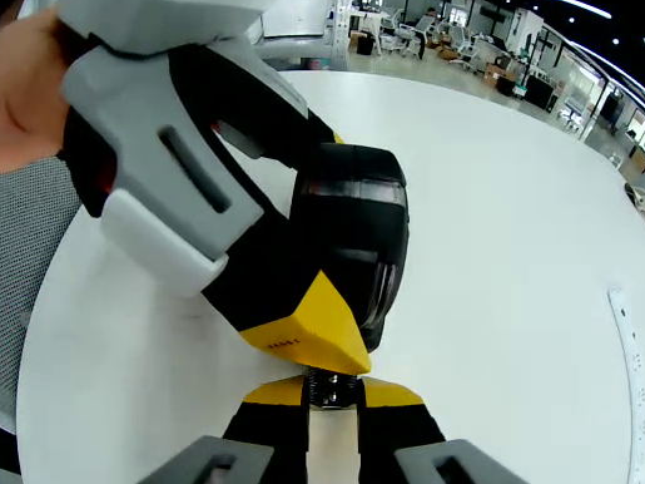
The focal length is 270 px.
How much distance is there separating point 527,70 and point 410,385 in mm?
5022

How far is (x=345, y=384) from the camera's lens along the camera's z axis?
0.106 metres

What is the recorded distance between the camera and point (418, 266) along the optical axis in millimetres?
167

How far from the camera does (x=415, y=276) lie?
162 millimetres

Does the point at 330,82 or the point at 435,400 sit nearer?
the point at 435,400

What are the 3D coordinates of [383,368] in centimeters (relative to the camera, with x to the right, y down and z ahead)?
(3.2, 6.7, 12.7)

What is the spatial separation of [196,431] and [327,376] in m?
0.080

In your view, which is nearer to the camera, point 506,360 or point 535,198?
point 506,360

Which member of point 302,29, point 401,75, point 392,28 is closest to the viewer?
point 302,29

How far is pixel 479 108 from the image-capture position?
0.375m

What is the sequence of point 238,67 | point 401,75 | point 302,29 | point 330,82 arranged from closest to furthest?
1. point 238,67
2. point 330,82
3. point 302,29
4. point 401,75

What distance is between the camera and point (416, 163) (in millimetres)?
239

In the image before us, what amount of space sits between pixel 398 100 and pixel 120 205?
39.2cm

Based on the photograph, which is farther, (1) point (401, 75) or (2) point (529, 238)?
(1) point (401, 75)

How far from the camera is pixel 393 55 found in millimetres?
3267

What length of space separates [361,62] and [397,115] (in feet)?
11.122

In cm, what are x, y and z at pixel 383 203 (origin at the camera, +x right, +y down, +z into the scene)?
(2.0, -1.3, 8.4)

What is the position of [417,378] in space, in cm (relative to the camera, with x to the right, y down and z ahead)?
(5.1, 7.3, 12.3)

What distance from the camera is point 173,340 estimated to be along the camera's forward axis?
0.430 feet

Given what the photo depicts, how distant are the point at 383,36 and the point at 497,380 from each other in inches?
188.23

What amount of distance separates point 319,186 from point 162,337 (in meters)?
0.129

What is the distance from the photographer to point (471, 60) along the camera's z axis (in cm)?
329.2

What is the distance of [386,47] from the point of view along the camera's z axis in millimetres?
3321
